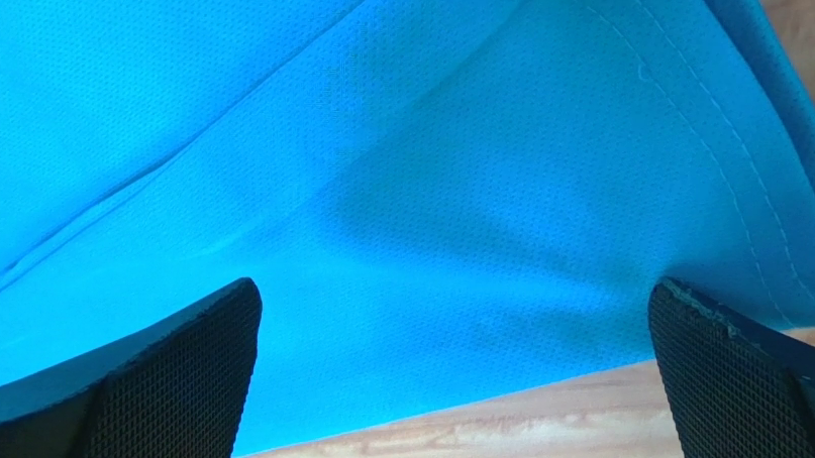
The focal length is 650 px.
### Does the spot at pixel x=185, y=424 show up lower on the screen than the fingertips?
yes

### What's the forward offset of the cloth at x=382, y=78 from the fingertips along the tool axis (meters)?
about 0.029 m

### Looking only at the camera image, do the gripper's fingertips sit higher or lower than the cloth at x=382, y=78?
lower

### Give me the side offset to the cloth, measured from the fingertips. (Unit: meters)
left by 0.017 m

